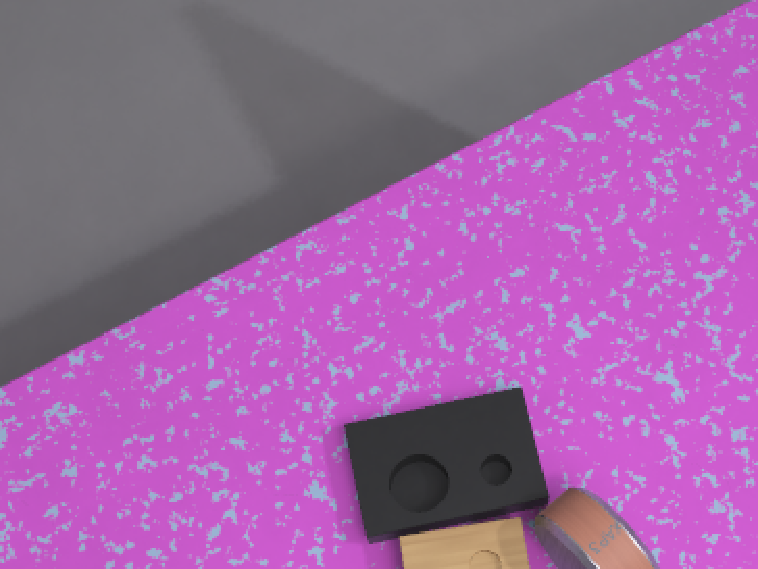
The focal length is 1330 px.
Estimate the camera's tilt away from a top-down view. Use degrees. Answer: 23°
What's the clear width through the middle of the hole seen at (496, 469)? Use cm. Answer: 2.0 centimetres
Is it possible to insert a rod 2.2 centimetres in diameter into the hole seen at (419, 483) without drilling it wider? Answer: Yep
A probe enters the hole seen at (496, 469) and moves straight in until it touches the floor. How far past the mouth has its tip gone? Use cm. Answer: 1.7 centimetres
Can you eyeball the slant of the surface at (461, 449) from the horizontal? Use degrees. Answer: 0°
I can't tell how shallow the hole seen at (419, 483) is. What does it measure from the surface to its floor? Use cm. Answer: 1.9 centimetres
